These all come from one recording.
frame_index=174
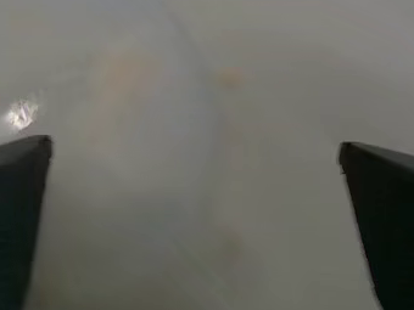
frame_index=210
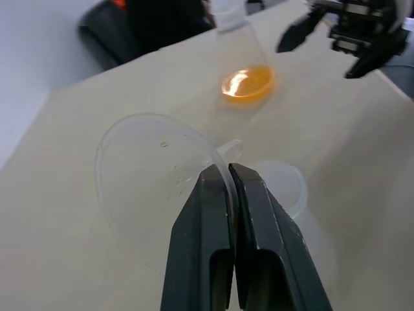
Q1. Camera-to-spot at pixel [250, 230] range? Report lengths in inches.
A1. 2.4 inches.

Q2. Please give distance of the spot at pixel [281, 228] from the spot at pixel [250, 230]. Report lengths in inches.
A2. 0.3 inches.

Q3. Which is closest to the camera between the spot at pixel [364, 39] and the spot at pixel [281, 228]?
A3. The spot at pixel [281, 228].

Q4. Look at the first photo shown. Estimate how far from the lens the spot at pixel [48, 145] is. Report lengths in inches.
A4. 3.7 inches.

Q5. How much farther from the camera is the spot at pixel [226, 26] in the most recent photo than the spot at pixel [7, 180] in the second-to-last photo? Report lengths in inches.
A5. 13.0 inches.

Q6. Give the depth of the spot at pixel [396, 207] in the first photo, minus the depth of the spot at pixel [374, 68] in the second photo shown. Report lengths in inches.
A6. -7.2 inches.

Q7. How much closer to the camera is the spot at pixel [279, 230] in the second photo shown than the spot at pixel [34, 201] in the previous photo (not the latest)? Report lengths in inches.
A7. 0.9 inches.

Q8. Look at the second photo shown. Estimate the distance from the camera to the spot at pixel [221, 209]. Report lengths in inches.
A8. 2.6 inches.

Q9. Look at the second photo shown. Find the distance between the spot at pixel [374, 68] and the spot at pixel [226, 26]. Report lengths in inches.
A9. 9.1 inches.

